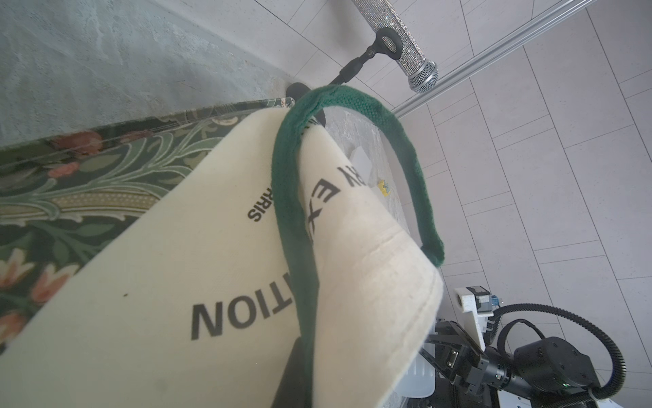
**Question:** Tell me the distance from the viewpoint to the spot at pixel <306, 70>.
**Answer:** ~53.8 centimeters

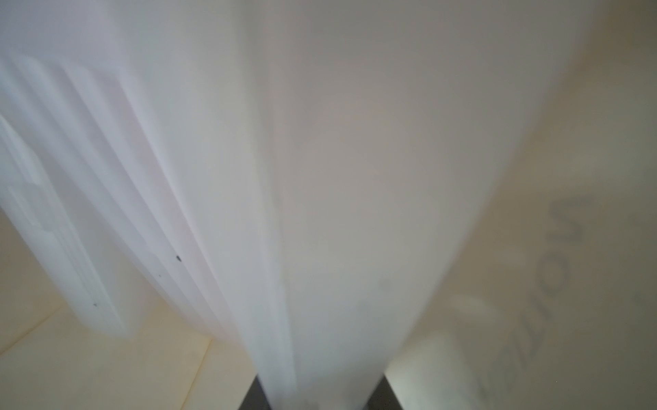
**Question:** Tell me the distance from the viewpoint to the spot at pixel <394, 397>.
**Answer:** ~6.3 centimeters

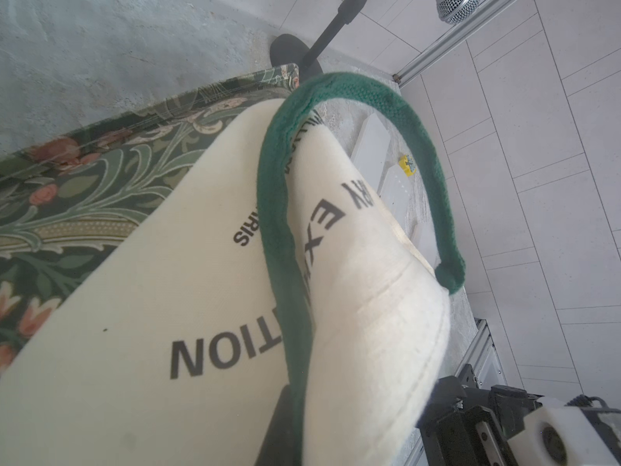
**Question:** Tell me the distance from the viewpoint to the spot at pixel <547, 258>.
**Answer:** ~68.4 centimeters

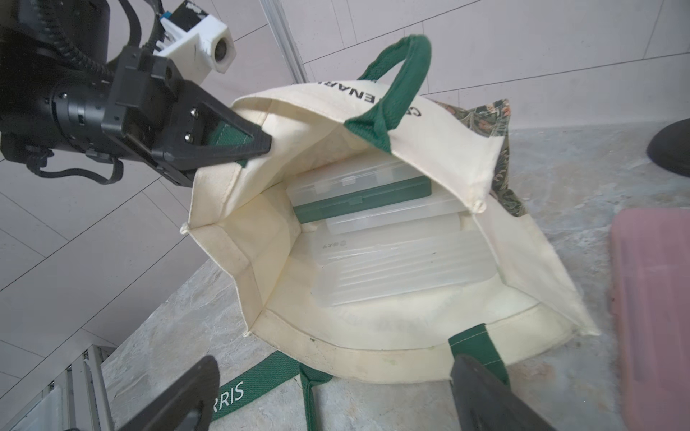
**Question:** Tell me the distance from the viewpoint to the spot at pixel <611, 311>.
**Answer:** ~21.9 centimeters

